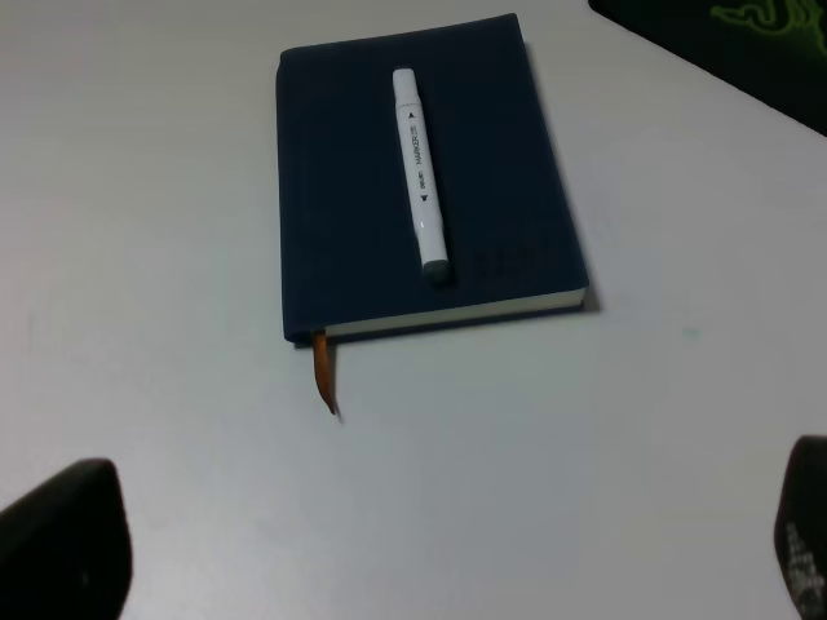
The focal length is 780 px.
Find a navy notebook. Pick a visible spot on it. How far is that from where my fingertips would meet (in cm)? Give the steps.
Where the fingertips would meet: at (441, 505), depth ≈ 12.4 cm
Navy notebook: at (354, 283), depth ≈ 40.2 cm
Ahead = object depth - fingertip depth = 40.2 - 12.4 = 27.8 cm
Right of the fingertips ≈ -3.7 cm
Down from the fingertips ≈ -4.6 cm
Total distance = √(ahead² + right² + down²) = √(27.8² + (-3.7)² + (-4.6)²) = 28.4 cm
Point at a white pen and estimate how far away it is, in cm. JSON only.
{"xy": [423, 196], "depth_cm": 41.1}
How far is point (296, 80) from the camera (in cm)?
48.8
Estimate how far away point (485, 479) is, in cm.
36.0
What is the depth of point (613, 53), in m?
0.511
